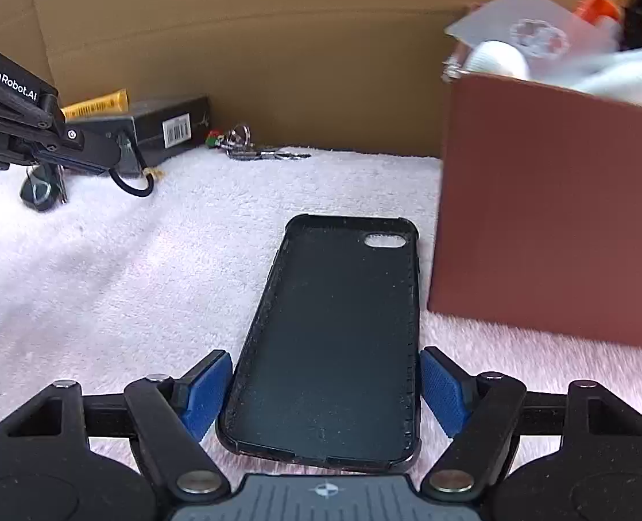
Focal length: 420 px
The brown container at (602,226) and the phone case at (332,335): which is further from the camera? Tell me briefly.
It's the phone case.
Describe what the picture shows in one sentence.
A black phone case lies on a fluffy pale cloth between a gripper's blue-padded jaws, with a reddish-brown box holding assorted items on the right and a dark box, a yellow tube and keys towards the back.
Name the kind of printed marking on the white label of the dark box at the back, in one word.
Barcode
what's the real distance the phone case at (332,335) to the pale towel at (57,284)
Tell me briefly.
Straight line: 174mm.
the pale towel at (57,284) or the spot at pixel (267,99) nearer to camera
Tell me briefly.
I'd say the pale towel at (57,284).
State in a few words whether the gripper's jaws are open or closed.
Open, spread apart
